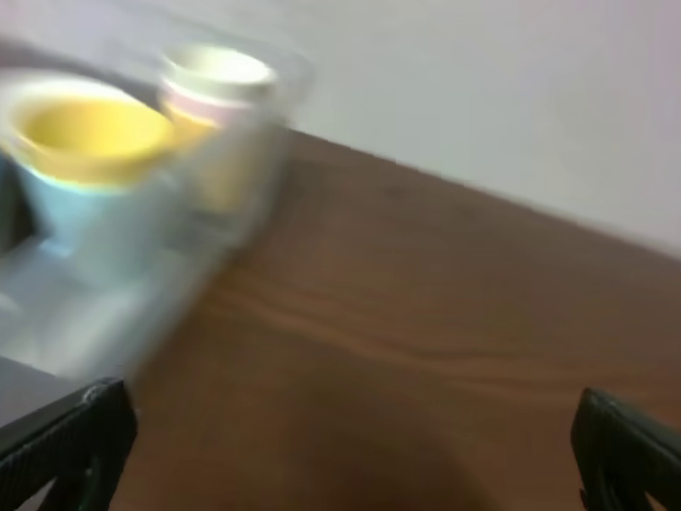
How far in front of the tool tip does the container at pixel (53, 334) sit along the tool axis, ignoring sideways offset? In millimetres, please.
About 145 millimetres.
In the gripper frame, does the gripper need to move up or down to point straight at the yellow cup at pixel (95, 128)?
To aim directly at the yellow cup at pixel (95, 128), the end effector must shift, in its own frame, up.
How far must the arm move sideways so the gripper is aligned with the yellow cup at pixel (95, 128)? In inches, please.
For the yellow cup at pixel (95, 128): 5.7 inches left.
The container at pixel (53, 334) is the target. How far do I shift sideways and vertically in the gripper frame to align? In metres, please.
To center the container at pixel (53, 334) on the tool axis, the gripper moves 0.168 metres left and 0.079 metres down.
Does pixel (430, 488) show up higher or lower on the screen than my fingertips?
In the photo, pixel (430, 488) appears lower than the fingertips.
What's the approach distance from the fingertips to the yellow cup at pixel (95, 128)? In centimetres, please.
Close to 19.4 centimetres.
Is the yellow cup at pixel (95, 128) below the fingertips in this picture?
No.
